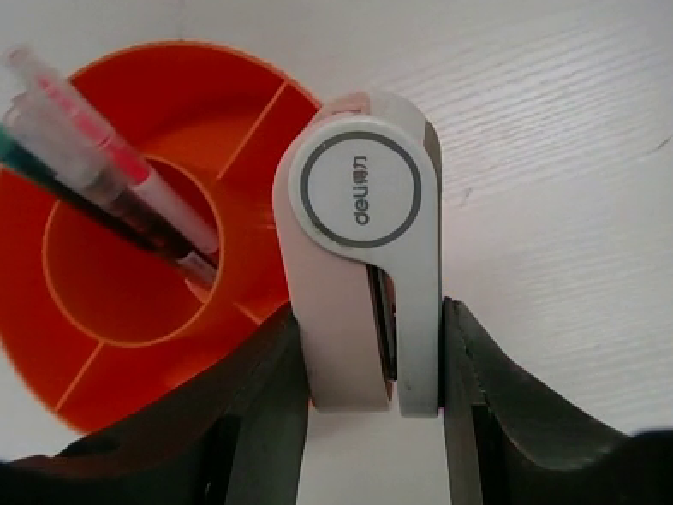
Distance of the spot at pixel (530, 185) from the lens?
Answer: 12.0 inches.
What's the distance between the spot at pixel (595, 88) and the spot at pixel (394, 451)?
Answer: 7.6 inches.
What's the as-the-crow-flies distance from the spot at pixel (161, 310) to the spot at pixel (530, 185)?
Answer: 6.7 inches.
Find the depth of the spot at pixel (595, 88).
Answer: 11.8 inches.
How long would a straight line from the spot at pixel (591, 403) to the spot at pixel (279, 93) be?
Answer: 7.7 inches.
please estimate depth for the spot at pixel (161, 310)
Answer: 10.4 inches.
